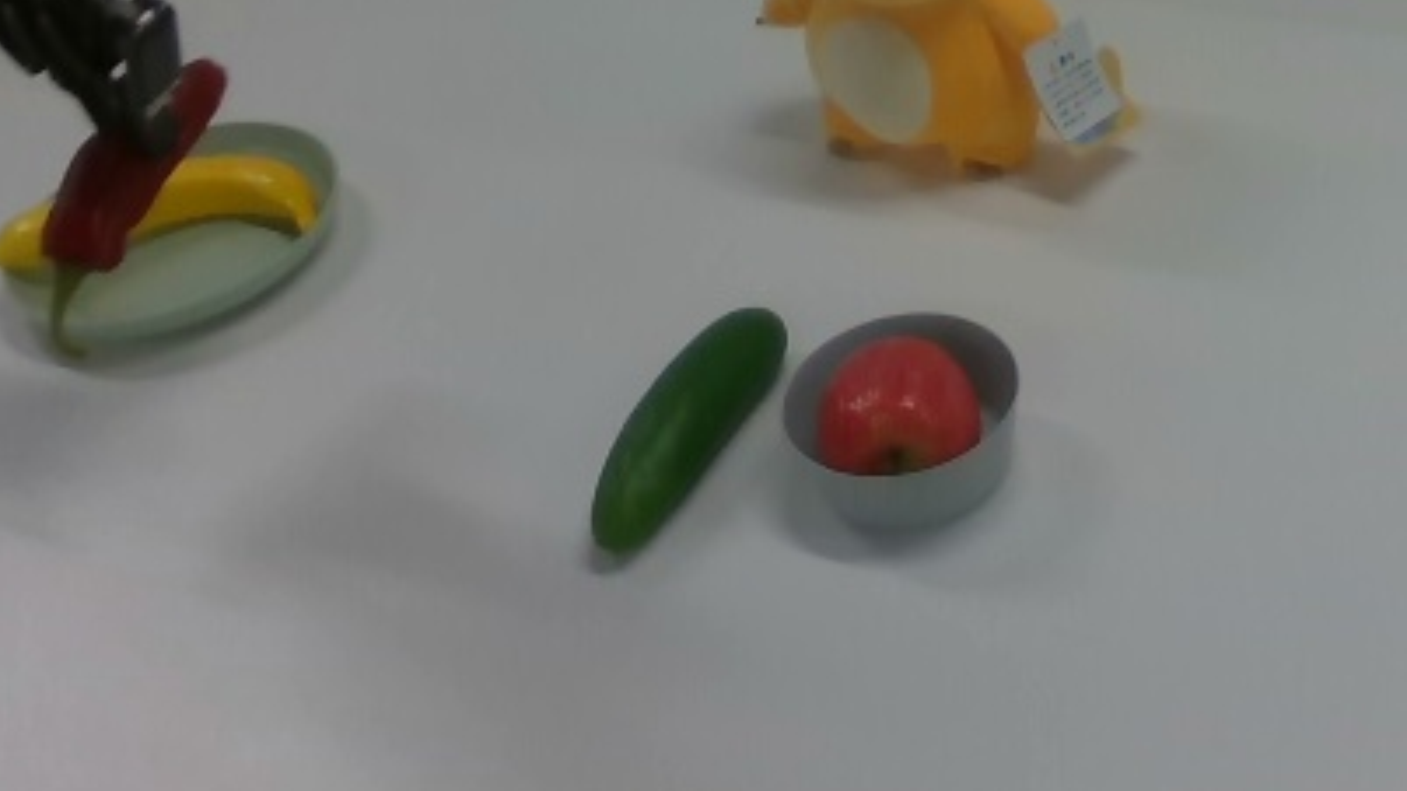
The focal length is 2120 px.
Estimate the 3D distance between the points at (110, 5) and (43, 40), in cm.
6.4
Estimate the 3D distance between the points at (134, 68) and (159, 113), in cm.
5.4
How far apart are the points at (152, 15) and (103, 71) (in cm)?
5.3
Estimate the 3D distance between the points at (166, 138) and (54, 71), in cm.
6.4
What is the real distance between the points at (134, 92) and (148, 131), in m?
0.04
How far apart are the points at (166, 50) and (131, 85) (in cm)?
2.7
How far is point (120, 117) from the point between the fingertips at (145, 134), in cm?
1.7
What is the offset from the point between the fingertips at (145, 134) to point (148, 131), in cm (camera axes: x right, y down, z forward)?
1.1, -0.2, -2.5
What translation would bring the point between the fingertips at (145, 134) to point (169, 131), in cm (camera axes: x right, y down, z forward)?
2.0, -0.2, -2.0
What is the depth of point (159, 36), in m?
1.03
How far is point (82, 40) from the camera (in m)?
1.04
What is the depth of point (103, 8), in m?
1.02
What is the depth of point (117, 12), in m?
1.02
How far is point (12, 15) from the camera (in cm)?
104.0
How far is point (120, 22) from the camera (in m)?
1.03
